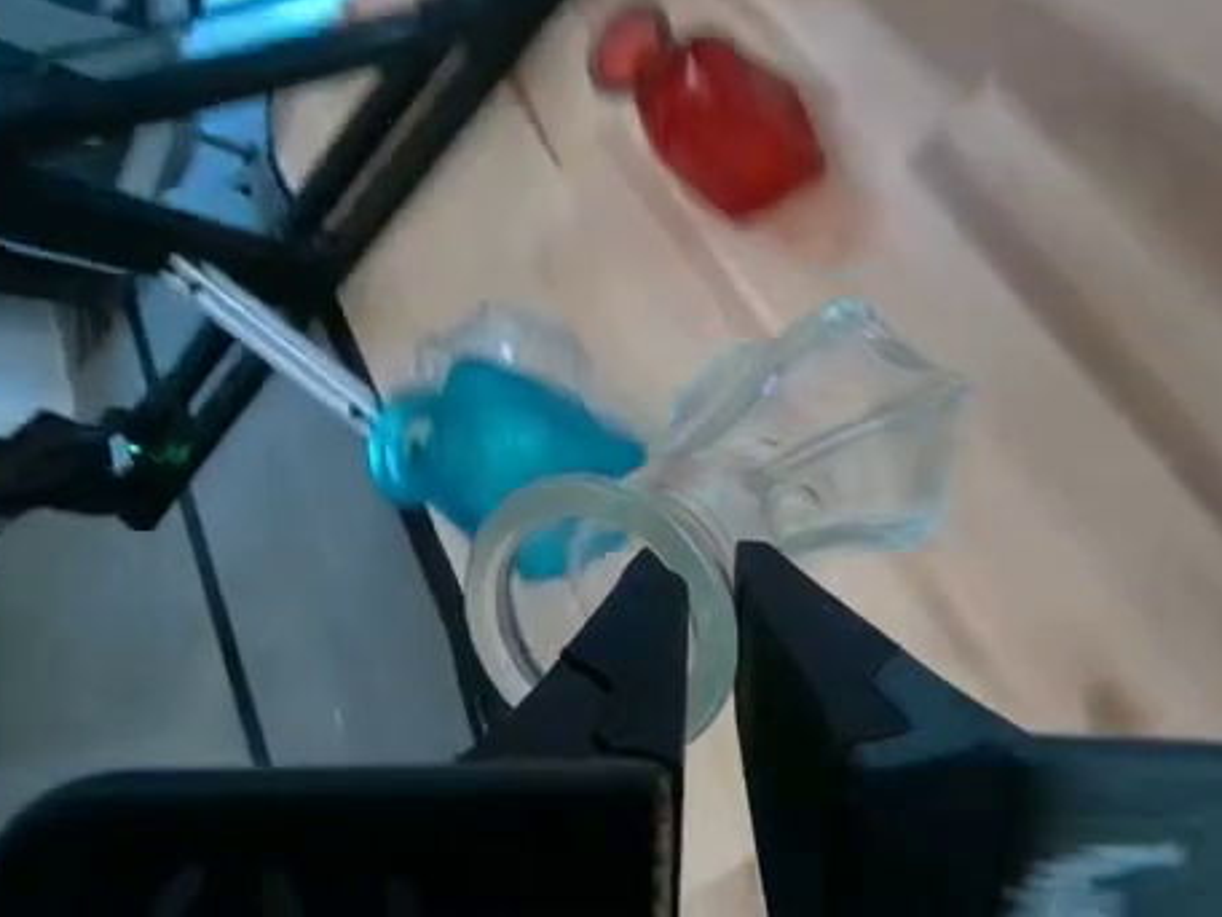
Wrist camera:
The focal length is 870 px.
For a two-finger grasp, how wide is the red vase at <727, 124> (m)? Approximately 0.053 metres
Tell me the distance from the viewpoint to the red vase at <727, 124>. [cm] Approximately 35.5 centimetres
